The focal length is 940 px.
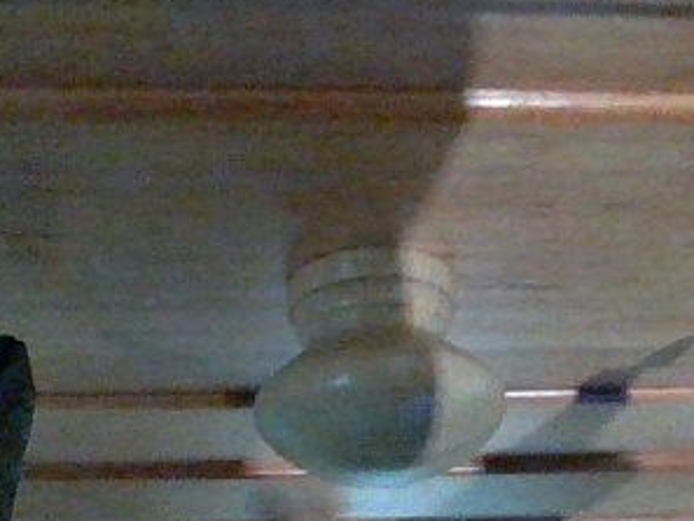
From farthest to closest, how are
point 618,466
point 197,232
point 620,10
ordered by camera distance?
point 618,466 > point 197,232 > point 620,10

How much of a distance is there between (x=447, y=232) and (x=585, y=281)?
20mm

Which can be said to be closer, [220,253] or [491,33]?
[491,33]

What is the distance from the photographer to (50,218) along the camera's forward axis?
0.081 meters

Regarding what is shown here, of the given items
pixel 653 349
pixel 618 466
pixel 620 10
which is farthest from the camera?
pixel 618 466

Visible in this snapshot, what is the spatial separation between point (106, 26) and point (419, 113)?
0.078ft

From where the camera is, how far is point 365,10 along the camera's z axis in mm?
61

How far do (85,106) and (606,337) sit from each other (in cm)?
7.1

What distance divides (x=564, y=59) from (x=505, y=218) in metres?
0.021

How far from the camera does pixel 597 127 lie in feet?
0.240

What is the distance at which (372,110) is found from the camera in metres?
0.069

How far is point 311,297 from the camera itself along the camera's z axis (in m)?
0.090

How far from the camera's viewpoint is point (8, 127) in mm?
69

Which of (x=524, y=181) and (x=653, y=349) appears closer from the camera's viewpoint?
(x=524, y=181)

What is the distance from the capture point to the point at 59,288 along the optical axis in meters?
0.093

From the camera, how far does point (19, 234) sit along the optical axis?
83 mm

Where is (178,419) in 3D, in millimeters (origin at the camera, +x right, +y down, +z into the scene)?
(-24, 22, 132)

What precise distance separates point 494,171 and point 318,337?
0.079 feet

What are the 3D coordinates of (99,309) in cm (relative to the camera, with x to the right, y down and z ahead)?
(-2.6, 0.5, 9.8)

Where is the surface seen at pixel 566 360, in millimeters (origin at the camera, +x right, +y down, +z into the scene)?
(28, 12, 120)

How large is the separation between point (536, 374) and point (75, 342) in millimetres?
58

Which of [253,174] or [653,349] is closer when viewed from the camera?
[253,174]

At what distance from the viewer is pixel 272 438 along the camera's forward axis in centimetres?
9.5
